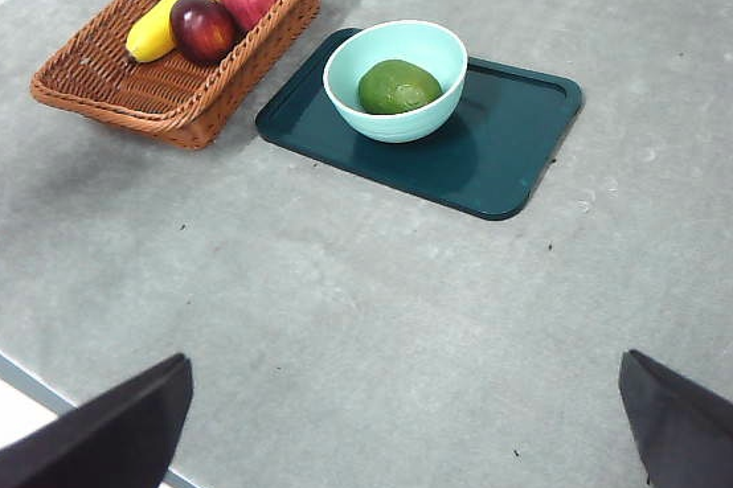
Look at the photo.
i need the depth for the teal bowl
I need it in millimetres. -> Estimated at 516 mm.
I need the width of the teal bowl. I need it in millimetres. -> 117 mm wide.
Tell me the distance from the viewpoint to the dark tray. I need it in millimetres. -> Depth: 490 mm.
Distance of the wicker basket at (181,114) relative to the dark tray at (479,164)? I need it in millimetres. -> Around 247 mm, point to point.
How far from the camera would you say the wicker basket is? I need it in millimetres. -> About 488 mm.
